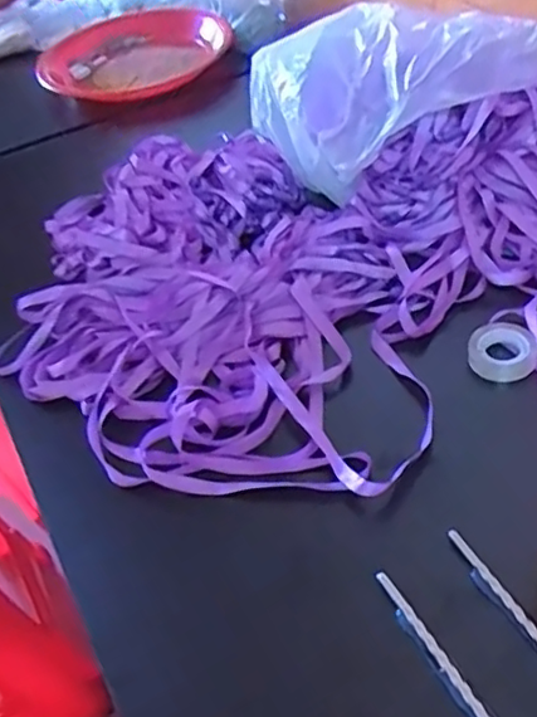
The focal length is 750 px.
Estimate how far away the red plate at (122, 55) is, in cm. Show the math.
Edges: (38, 81), (233, 31)
Physical size ≈ 25.4 cm
Size in the image = √((233 − 38)² + (81 − 31)²) = 201 px
Distance = focal length × physical size / size in the image = 750 × 25.4 / 201 = 94.8 cm
